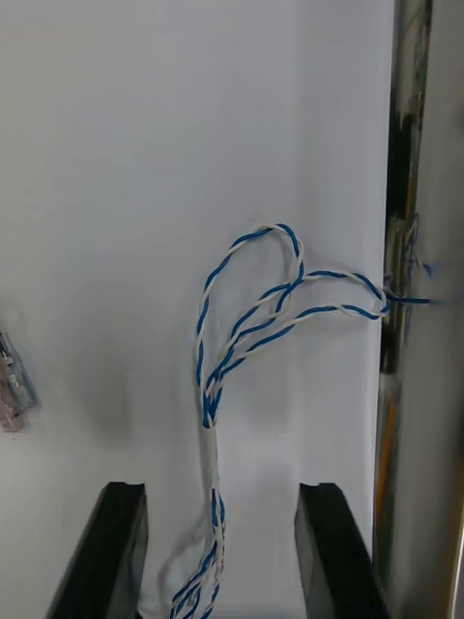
- Is the gap between the camera and the surface at <282, 45> smaller than 40 mm? Reply YES or NO.
- NO
- From the surface at <124, 43>, how far is the surface at <441, 556>?
- approx. 164 mm
- Estimate the camera's range to the surface at <124, 43>.
- approx. 92 mm
- Find the distance between the surface at <17, 358> and the surface at <282, 45>.
- approx. 111 mm
- Which one is closer to the lens, the surface at <356, 106> or the surface at <353, 375>, in this image?
- the surface at <356, 106>
